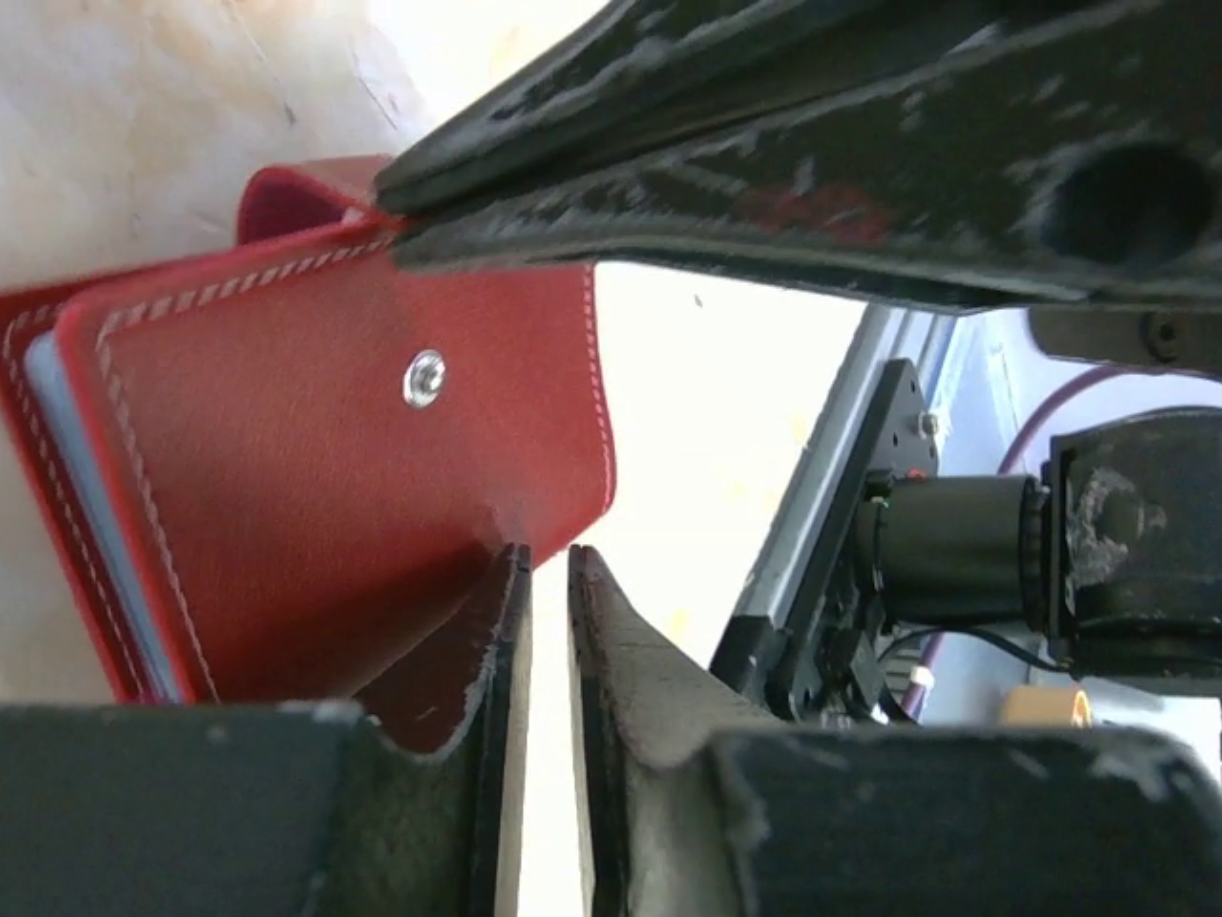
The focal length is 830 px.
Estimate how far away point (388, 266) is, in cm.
11.7
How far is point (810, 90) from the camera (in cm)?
6.3
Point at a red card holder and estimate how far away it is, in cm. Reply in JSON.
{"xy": [317, 501], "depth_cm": 11.2}
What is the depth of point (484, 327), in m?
0.135
